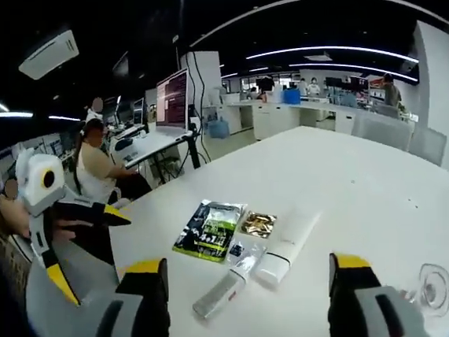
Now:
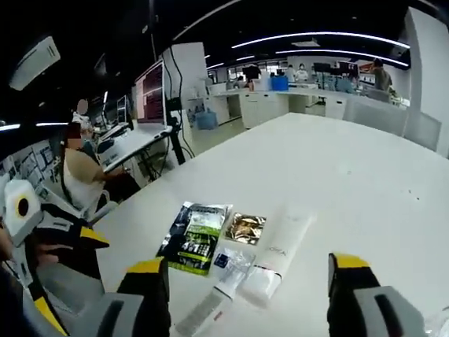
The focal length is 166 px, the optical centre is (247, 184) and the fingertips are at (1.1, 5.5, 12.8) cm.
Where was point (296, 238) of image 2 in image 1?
[304, 232]
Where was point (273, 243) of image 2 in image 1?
[283, 236]
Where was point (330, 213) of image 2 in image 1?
[335, 215]
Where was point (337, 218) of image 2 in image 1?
[342, 219]
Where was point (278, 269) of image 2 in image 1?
[288, 257]
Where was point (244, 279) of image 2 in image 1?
[256, 265]
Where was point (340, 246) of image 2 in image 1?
[344, 244]
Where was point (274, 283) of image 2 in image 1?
[283, 269]
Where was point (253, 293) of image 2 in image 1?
[264, 277]
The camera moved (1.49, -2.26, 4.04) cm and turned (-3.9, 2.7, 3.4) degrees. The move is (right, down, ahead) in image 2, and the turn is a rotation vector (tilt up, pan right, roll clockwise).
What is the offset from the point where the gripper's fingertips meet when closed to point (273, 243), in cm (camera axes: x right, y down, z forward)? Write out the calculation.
In image 1: (283, 236)
Lens distortion: small
Corrected for the turn = (283, 236) rotated by (3.9, -2.7, -3.4) degrees = (277, 221)
Shift in y = 221 − 243 = -22 px
Pixels from centre = 221 − 184 = 37 px
Depth = (focal length × move down − pixels from centre × move ahead) / shift = (166 × (-2.26) − 37 × 4.04) / (-22) = (-375.16 − 149.48) / (-22) = -524.64 / (-22) = 23.8 cm
Right of the camera ≈ 3.8 cm
Down from the camera ≈ 8.9 cm
Offset = (right, down, depth) − fingertips = (3.8, 8.9, 23.8) − (1.1, 5.5, 12.8) = (2.7, 3.4, 11.0) cm
Would the fingertips close on that exact spot? no
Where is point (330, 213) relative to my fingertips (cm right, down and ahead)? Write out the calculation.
In image 1: (335, 215)
Lens distortion: significant, but it mostly cancels in the depth
Corrected for the turn = (335, 215) rotated by (3.9, -2.7, -3.4) degrees = (326, 198)
Shift in y = 198 − 213 = -15 px
Pixels from centre = 198 − 184 = 14 px
Depth = (focal length × move down − pixels from centre × move ahead) / shift = (166 × (-2.26) − 14 × 4.04) / (-15) = (-375.16 − 56.56) / (-15) = -431.72 / (-15) = 28.8 cm
Right of the camera ≈ 16.0 cm
Down from the camera ≈ 5.6 cm
Offset = (right, down, depth) − fingertips = (16.0, 5.6, 28.8) − (1.1, 5.5, 12.8) = (14.9, 0.1, 16.0) cm
Would the fingertips close on that exact spot? no
